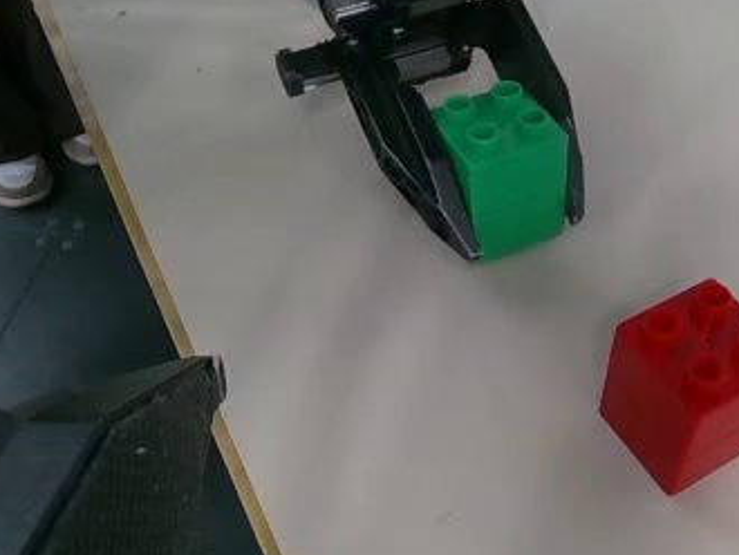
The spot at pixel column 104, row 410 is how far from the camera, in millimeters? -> 80 mm from the camera.
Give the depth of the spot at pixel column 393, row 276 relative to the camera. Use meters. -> The spot at pixel column 393, row 276 sits about 0.271 m away.
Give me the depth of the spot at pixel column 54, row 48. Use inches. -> Its depth is about 14.3 in.
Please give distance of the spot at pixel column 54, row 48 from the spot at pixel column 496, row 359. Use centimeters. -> 22.2 cm
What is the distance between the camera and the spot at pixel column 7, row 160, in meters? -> Looks like 1.386 m.
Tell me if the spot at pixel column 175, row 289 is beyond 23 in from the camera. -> No.
